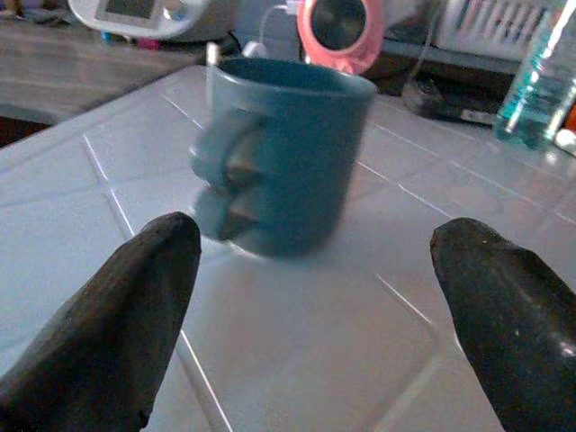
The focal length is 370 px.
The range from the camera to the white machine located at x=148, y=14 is 63.9 cm.
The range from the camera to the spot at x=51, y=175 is 24.0 cm.
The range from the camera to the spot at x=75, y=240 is 18.2 cm.
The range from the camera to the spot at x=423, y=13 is 54.0 cm.
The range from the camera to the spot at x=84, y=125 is 32.5 cm.
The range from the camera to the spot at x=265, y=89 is 14.3 cm.
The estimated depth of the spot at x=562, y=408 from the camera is 6.1 cm.
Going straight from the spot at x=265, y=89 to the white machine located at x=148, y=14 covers 62.6 cm.
